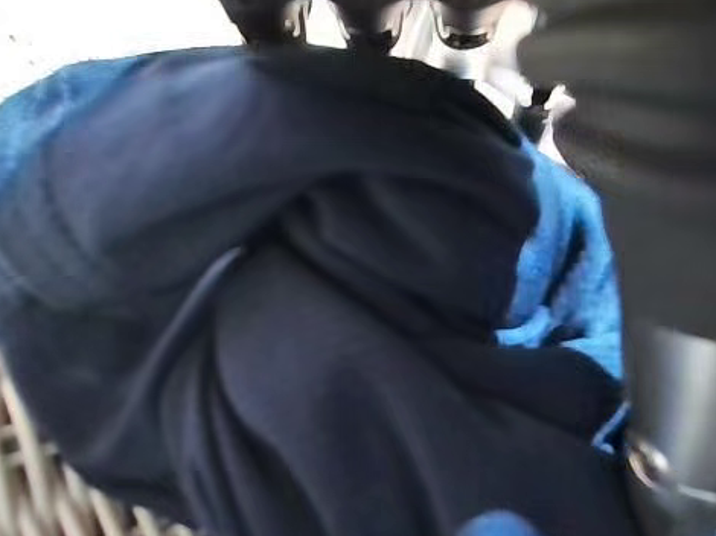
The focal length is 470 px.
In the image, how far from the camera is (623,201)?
57 millimetres

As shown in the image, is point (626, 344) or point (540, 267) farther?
point (540, 267)

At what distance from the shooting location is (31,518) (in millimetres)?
90

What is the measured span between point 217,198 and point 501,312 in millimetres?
60

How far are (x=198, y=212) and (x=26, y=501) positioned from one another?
2.45 inches

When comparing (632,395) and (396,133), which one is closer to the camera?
(632,395)

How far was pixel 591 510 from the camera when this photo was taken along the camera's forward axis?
0.078m

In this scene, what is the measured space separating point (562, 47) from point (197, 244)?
0.233ft

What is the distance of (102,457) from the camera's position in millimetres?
94

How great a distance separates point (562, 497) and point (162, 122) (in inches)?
3.94

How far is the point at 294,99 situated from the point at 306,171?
1.5 centimetres

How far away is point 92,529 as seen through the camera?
93mm

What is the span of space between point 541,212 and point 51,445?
109 millimetres

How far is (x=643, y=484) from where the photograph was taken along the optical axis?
76 millimetres

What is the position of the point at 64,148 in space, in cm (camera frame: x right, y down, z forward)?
(-5.6, -2.3, 9.7)

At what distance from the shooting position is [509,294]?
9.7 cm

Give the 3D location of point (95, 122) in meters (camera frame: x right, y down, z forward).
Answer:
(-0.051, -0.028, 0.099)

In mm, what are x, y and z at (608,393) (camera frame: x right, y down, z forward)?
(47, 24, 87)

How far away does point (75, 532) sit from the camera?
0.091m

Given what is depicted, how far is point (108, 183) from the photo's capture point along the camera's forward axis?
93 mm

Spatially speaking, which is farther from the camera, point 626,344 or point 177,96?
point 177,96
